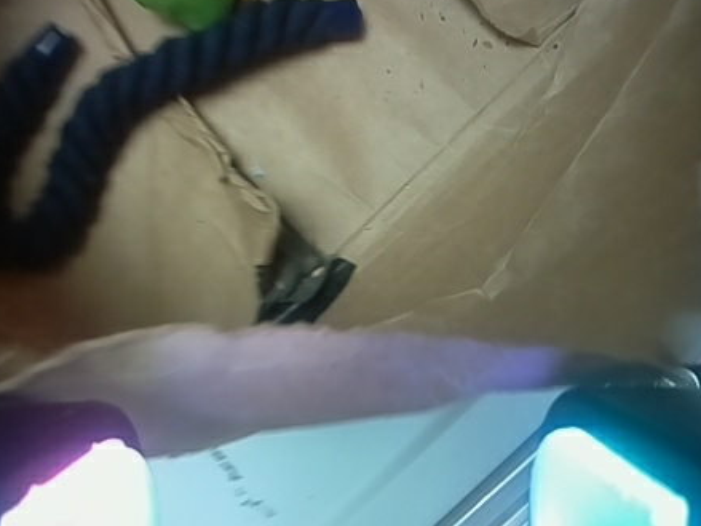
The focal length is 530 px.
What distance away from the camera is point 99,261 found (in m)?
0.191

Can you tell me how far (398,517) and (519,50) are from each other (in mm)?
179

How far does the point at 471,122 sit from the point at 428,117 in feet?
0.051

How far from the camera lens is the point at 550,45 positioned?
187mm

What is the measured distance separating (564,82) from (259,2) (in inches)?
4.28

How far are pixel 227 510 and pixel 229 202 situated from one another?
0.400ft

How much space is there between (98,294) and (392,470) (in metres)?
0.129

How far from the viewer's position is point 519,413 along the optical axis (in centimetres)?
19.9

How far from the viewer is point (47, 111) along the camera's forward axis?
0.185 m

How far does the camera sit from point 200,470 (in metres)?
0.207

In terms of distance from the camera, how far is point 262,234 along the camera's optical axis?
184mm

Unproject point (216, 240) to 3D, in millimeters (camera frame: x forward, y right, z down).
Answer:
(189, -48, -8)

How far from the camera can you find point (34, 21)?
18.5cm

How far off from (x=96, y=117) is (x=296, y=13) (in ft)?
0.257

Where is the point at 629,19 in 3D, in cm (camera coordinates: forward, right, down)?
(16.8, 9.1, -7.9)

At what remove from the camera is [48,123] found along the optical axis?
0.186 metres

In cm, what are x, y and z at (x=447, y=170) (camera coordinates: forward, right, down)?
(19.1, 3.5, -3.3)

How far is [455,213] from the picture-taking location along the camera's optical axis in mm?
185
